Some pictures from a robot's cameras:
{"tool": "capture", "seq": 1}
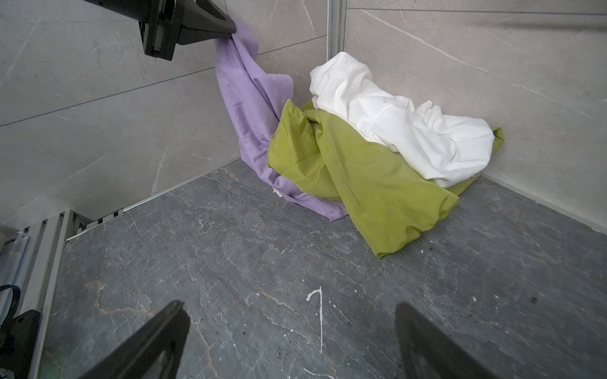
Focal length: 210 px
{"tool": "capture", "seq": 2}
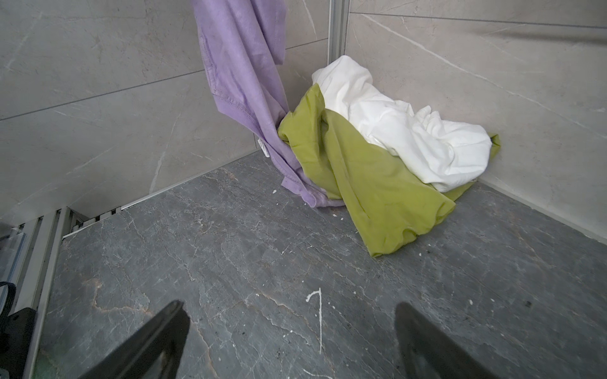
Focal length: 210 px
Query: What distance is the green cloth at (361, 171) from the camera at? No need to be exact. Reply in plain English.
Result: Roughly 33 cm.
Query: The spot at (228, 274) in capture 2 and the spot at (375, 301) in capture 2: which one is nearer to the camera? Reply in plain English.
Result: The nearer one is the spot at (375, 301) in capture 2.
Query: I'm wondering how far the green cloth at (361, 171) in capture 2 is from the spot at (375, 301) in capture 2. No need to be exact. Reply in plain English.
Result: ~17 cm
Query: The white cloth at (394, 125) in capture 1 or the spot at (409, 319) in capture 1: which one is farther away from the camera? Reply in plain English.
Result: The white cloth at (394, 125) in capture 1 is further away.
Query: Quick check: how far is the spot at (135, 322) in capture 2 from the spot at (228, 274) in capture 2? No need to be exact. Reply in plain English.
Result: My estimate is 13 cm.
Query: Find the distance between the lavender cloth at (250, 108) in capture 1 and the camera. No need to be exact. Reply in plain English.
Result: Looks like 32 cm.
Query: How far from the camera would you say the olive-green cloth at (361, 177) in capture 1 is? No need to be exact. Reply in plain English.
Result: 32 cm.
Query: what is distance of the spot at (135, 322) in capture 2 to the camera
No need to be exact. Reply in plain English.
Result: About 28 cm.
